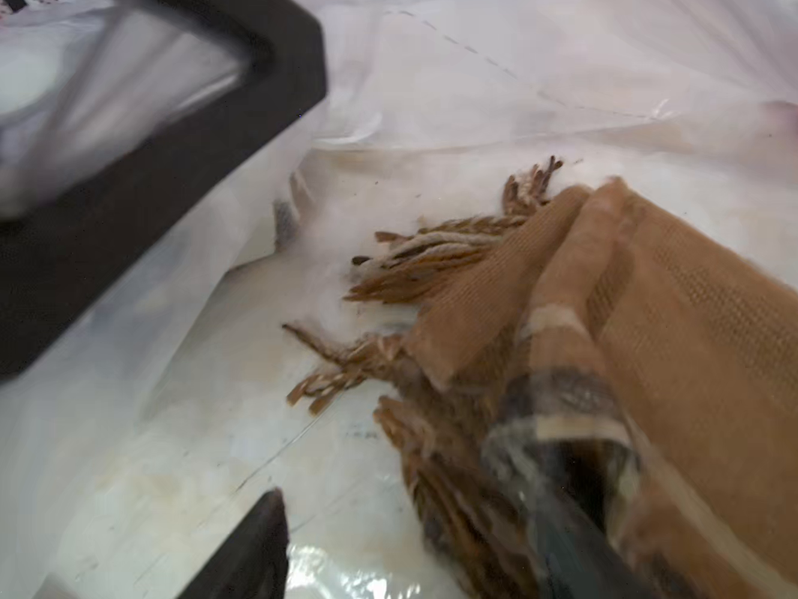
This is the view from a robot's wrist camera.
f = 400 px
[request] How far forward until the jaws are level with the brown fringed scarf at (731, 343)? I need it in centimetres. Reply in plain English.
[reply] Counting only the direction the gripper points, the brown fringed scarf at (731, 343) is ahead of the jaw tips by 4.1 centimeters.
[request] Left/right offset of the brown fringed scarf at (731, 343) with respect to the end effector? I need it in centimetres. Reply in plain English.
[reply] In the left-right direction, the brown fringed scarf at (731, 343) is displaced from the claw by 9.8 centimeters right.
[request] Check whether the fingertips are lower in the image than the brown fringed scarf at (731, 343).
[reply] Yes.
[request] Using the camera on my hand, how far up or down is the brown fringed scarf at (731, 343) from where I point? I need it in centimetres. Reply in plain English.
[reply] In the wrist view, the vertical jog that puts the tool tip in line with the brown fringed scarf at (731, 343) is 2.0 centimeters up.
